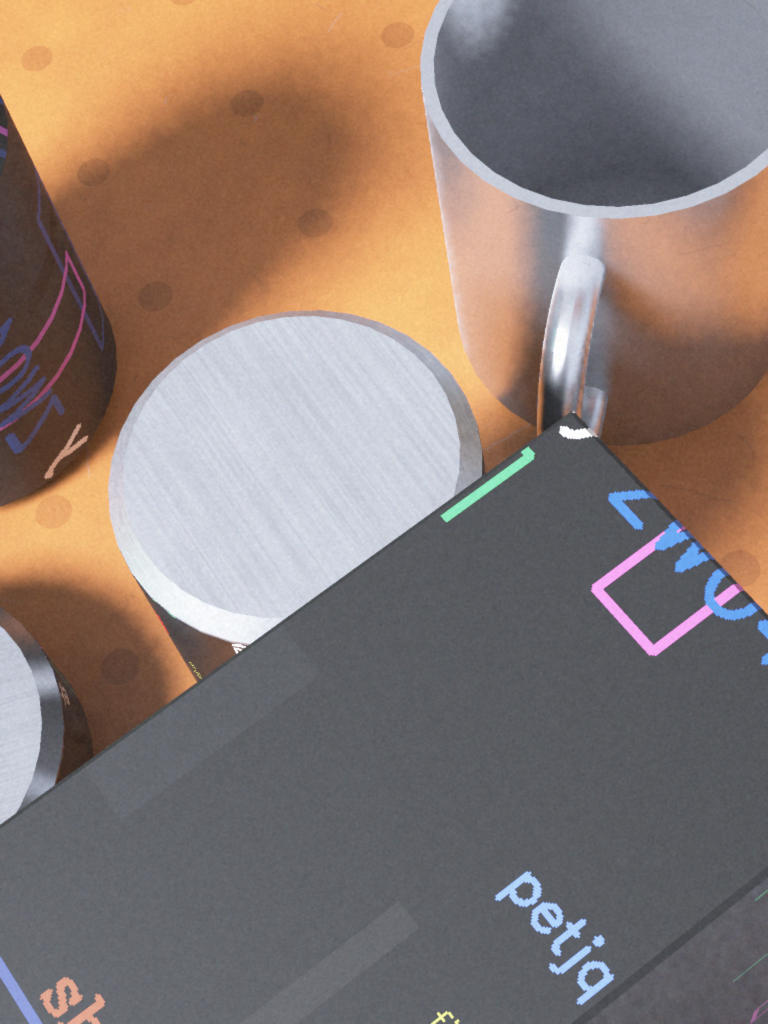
(1) What's the 3D distance the mug at (612, 144) to point (306, 145)?
Solution: approximately 91mm
(2) Depth comparison between point (558, 460) and the mug at (612, 144): which is farther?
Solution: the mug at (612, 144)
(3) Farther one, point (625, 199) or point (595, 608)?
Solution: point (625, 199)
(4) Nearer to camera: point (435, 246), or point (745, 212)?
Solution: point (745, 212)
(5) Of the two, point (306, 145) and point (487, 6), which one is farther back?
Solution: point (306, 145)
(6) Estimate the distance that separates point (625, 199) and point (558, 460).
Solution: approximately 289mm
